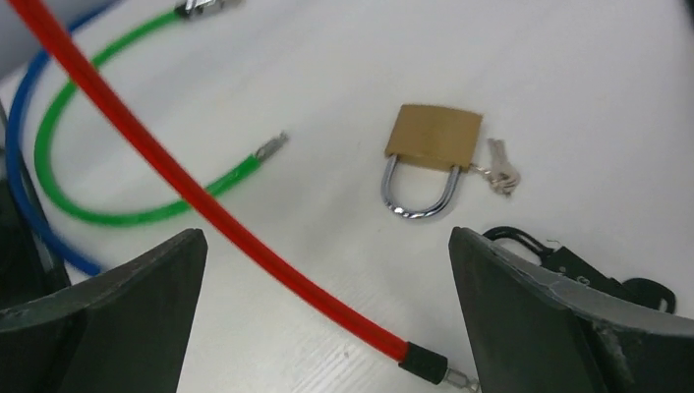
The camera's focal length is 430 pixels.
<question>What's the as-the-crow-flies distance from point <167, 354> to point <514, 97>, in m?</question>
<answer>0.330 meters</answer>
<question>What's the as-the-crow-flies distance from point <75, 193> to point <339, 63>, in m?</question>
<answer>0.294 meters</answer>
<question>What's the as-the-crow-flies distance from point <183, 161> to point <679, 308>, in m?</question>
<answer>0.395 meters</answer>
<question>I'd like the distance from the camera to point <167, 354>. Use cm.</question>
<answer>11.4 centimeters</answer>
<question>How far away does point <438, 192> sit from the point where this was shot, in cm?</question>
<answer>32.8 centimeters</answer>
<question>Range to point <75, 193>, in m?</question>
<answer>0.413 meters</answer>
